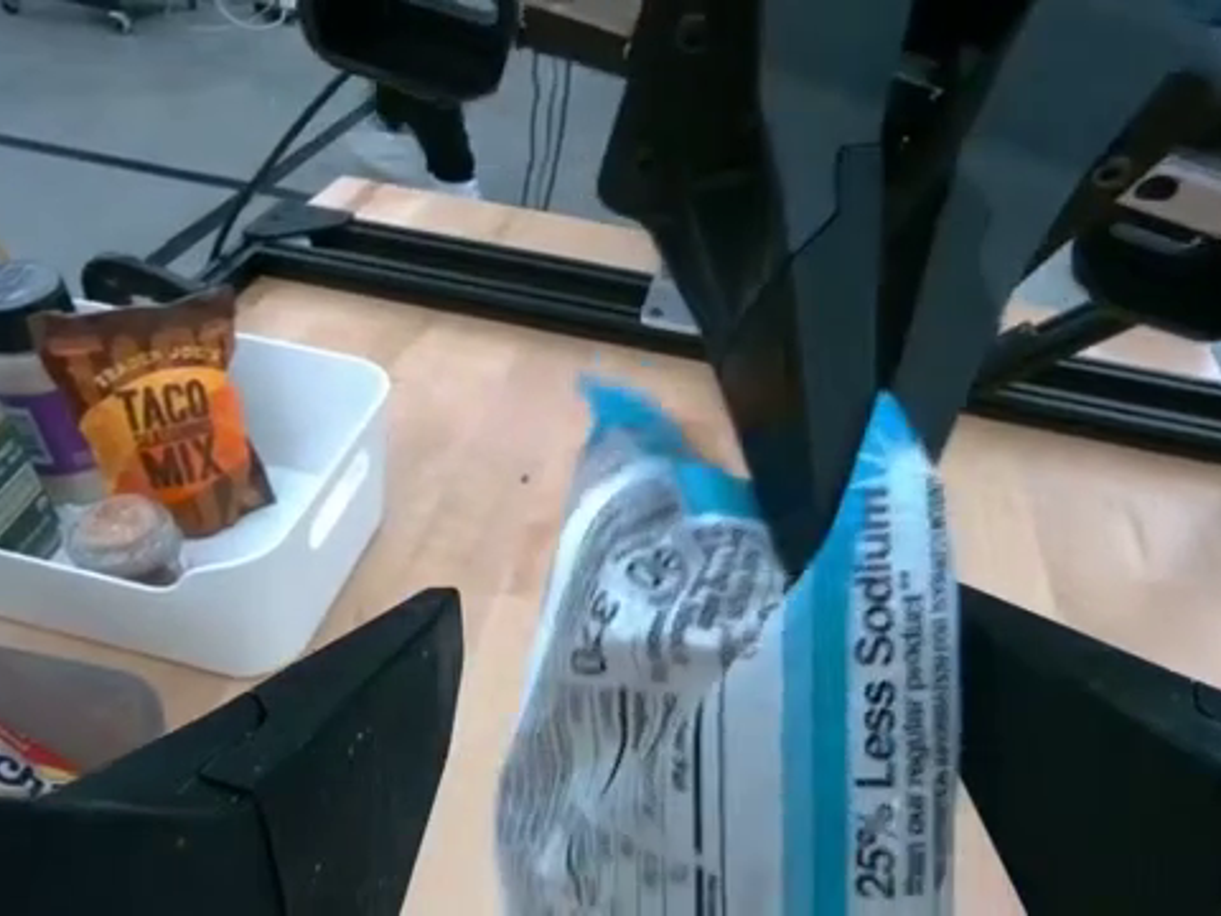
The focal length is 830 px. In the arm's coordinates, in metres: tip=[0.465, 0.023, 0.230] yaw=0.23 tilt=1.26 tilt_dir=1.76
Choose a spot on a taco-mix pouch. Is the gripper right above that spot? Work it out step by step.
Taco-mix pouch: at (169, 418)
Spot straight below the gripper: (683, 609)
Gap right in the picture ~ -0.185 m
Gap up in the picture ~ 0.217 m
Picture right, in the arm's axes = (cos(yaw), sin(yaw)) = (cos(0.23), sin(0.23)) = (0.974, 0.228)
Picture up, in the arm's axes = (-sin(yaw), cos(yaw)) = (-0.228, 0.974)
Move = gap right * picture right + gap up * picture up = -0.185 * (0.974, 0.228) + 0.217 * (-0.228, 0.974) = (-0.230, 0.169) m
New position = tip + move = (0.465, 0.023) + (-0.230, 0.169) = (0.235, 0.192) m
Distance to move = sqrt((-0.230)**2 + 0.169**2) = 0.285 m
Lined up (within 0.02 m)? 0.285 >= 0.02, so no
